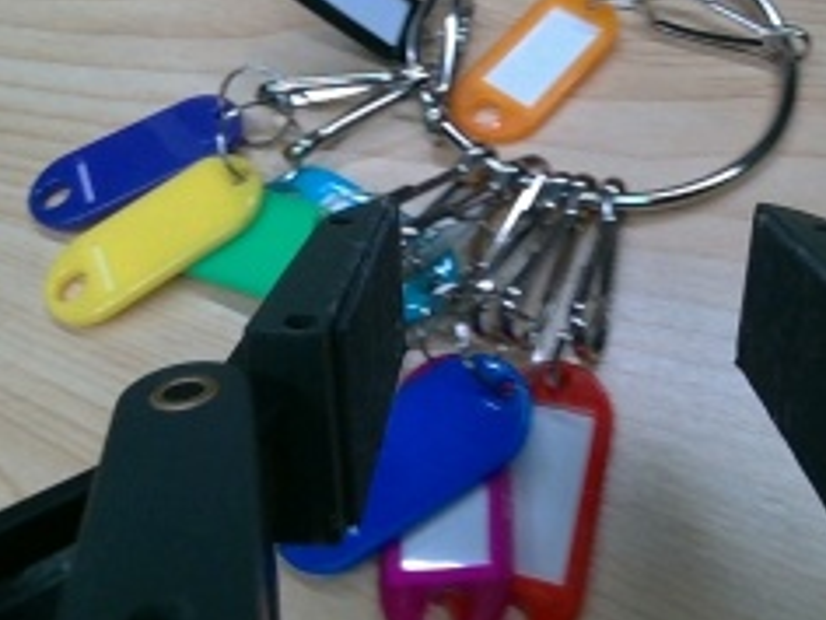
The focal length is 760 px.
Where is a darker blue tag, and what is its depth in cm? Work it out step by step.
Pixel: (127, 159)
Edge pixels: (31, 215), (219, 114)
Size in the image = √((219 - 31)² + (215 - 114)²) = 213 px
Real size ≈ 4.4 cm
Depth = focal length · real size / size in the image = 760 · 4.4 / 213 = 15.7 cm
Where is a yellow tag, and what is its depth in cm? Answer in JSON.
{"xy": [148, 236], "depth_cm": 15.1}
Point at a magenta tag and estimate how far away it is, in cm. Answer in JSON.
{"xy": [428, 558], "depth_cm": 11.8}
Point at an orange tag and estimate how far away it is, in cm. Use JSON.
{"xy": [533, 61], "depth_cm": 17.4}
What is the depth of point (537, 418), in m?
0.13
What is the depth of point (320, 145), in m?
0.17
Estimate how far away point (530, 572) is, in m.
0.12
